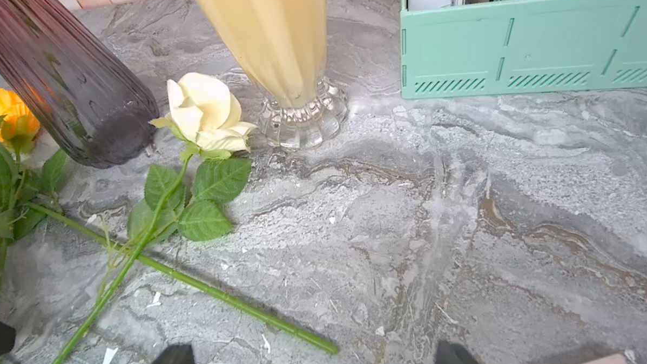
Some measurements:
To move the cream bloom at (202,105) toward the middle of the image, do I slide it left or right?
right
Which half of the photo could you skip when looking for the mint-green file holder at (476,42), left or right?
left
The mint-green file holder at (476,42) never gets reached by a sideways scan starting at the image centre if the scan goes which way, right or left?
left
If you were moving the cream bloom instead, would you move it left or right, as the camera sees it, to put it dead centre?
right
